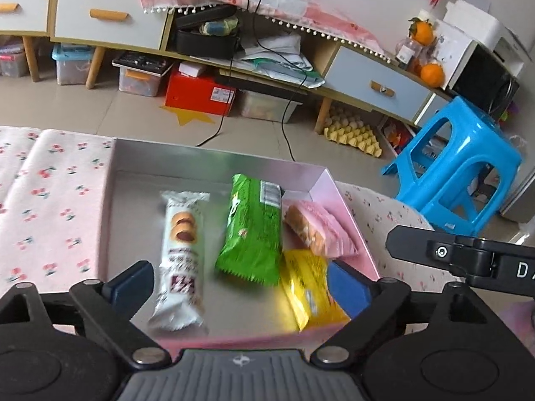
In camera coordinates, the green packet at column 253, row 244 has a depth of 10 in.
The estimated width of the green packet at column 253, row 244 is 2 in.
